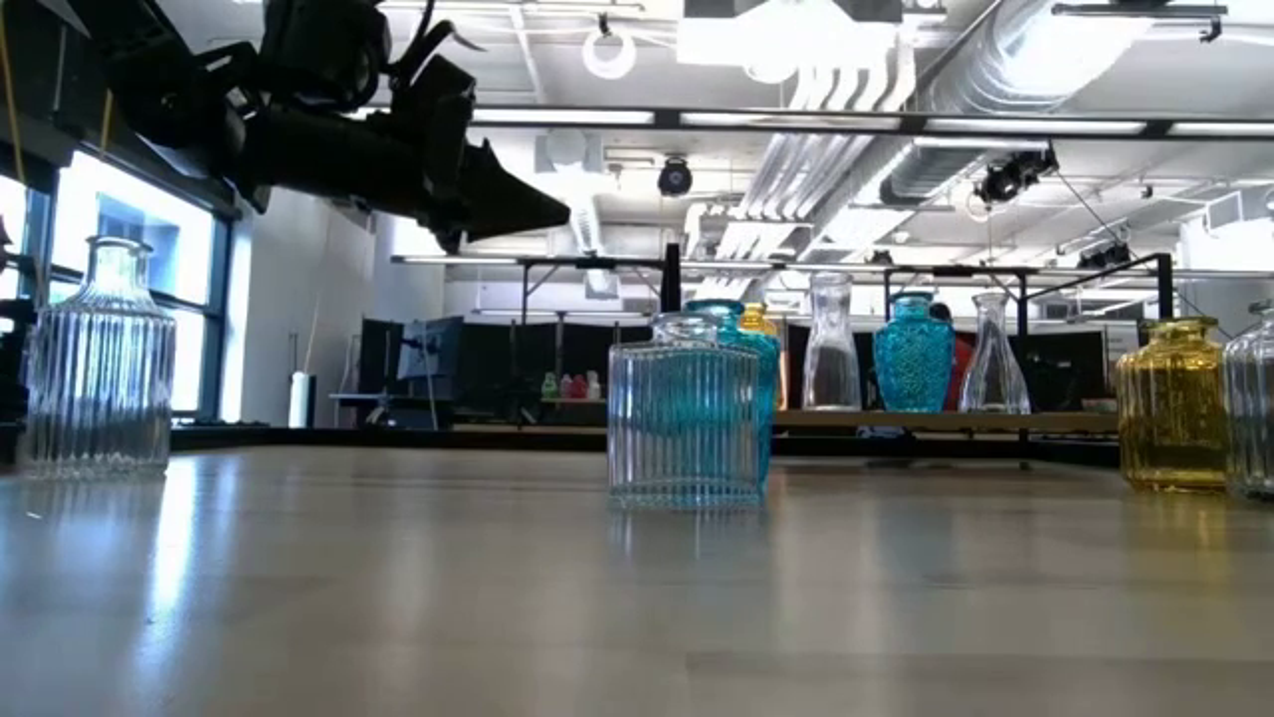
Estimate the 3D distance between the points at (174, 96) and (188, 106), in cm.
0.9
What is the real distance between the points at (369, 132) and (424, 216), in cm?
6.3
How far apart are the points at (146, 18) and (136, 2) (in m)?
0.011
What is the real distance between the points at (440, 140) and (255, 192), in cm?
14.5
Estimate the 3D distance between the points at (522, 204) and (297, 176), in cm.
14.6
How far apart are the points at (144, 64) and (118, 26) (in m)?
0.037
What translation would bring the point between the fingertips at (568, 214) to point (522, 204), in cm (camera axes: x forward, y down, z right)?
-2.1, -0.2, -3.0
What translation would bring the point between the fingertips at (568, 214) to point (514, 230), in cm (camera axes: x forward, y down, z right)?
-0.3, 1.2, -3.9
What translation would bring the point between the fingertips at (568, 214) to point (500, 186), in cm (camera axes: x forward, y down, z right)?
-2.5, -1.4, -4.5
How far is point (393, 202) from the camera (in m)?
0.440
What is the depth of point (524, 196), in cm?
46.2
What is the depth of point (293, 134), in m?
0.414
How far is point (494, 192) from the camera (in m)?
0.457
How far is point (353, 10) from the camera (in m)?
0.435
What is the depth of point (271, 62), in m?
0.420
